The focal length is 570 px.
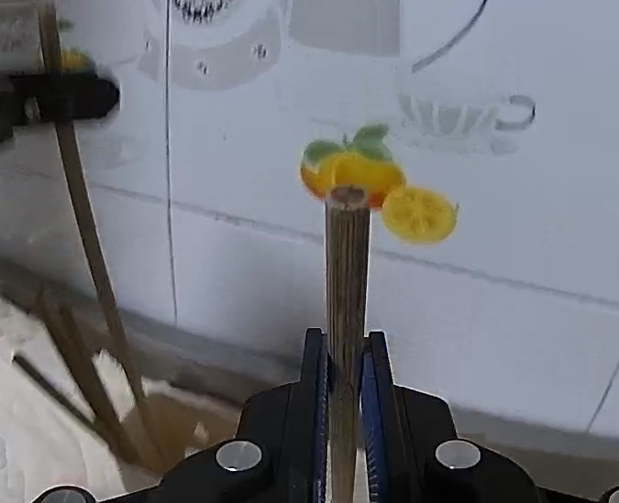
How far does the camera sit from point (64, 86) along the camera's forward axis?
0.570 feet

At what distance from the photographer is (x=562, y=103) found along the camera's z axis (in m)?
0.275

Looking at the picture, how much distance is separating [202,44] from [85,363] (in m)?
0.203

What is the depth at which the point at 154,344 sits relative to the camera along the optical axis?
434 millimetres

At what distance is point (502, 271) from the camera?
1.095 ft

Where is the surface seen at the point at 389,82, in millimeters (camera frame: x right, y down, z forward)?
(44, -94, 305)

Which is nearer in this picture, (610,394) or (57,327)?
(57,327)

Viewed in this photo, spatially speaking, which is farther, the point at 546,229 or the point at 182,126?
the point at 182,126

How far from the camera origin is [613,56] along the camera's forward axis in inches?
9.94

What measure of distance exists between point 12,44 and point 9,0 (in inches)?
1.43

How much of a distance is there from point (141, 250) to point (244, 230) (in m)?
0.099

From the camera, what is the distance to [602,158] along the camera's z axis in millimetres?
280

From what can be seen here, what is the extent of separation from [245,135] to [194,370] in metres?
0.189

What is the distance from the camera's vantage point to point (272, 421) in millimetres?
93

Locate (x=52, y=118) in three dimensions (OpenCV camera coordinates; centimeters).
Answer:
(-8.4, -4.2, 16.7)

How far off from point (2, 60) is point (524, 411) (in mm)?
492

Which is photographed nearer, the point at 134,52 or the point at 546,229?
the point at 546,229

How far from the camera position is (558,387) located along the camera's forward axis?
14.08 inches

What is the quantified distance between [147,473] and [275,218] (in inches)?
7.17

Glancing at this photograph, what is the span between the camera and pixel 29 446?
0.441 meters

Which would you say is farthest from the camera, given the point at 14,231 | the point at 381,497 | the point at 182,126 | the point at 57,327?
the point at 14,231

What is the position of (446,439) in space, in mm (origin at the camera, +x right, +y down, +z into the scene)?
(22, 32, 89)

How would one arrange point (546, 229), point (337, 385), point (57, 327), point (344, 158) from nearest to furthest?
point (337, 385), point (57, 327), point (546, 229), point (344, 158)
